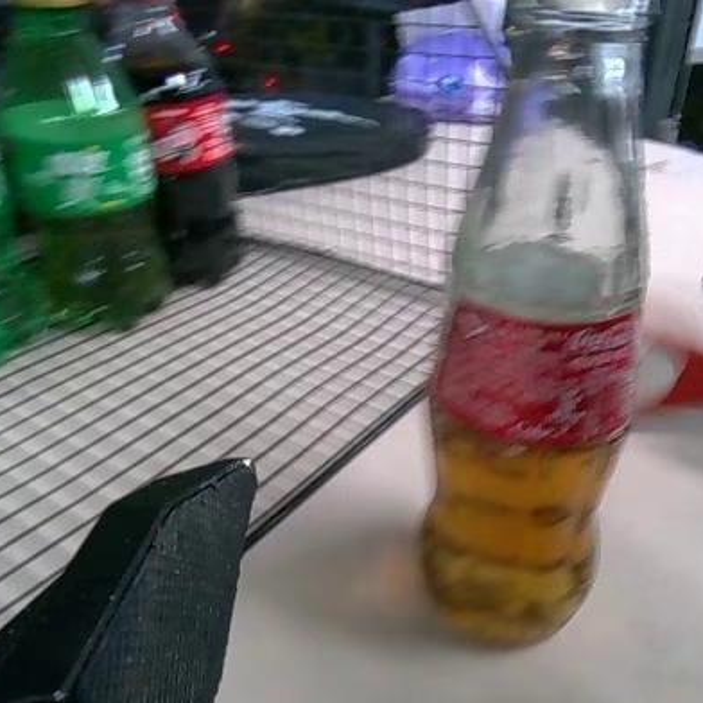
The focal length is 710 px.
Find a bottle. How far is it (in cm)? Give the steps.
Pixel: (531, 386)
Edges: (448, 310), (637, 333)
Apparent span = sqrt((637 - 448)^2 + (333 - 310)^2) = 190 px
Actual span ≈ 4.8 cm
Distance = focal length * actual span / apparent span = 710 * 4.8 / 190 = 17.9 cm
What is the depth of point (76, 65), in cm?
30.8
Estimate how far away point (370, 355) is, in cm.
36.0
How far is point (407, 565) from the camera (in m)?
0.244
